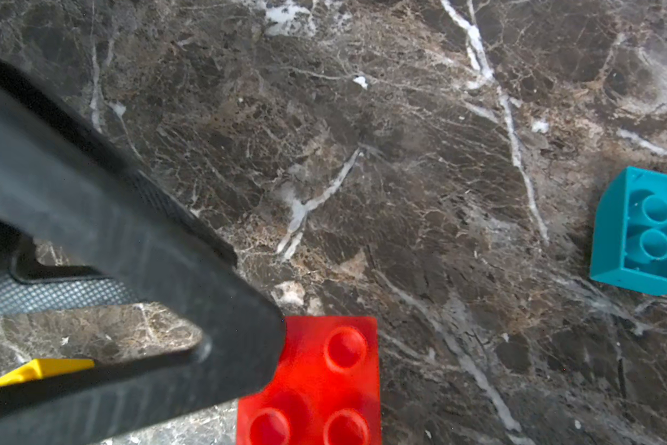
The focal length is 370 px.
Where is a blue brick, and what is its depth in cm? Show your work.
Pixel: (648, 215)
Endpoints: (642, 292), (655, 172)
Span in pixels = √((655 − 642)² + (292 − 172)²) = 121 px
Real span ≈ 5.2 cm
Distance from the camera = focal length × real span / span in pixels = 370 × 5.2 / 121 = 15.9 cm
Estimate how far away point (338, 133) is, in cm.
20.4
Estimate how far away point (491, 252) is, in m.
0.187
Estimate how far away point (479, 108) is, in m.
0.204
